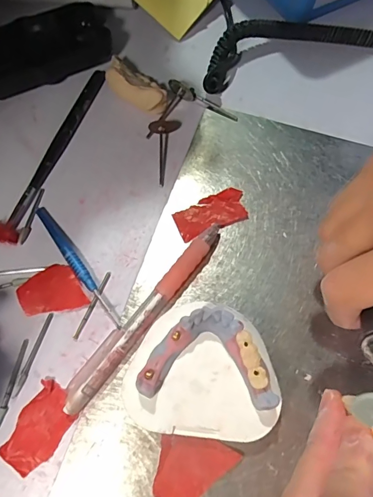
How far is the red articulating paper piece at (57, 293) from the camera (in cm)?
23.8
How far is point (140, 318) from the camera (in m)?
0.223
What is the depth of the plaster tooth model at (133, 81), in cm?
28.8
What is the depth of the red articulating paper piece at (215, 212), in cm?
25.6
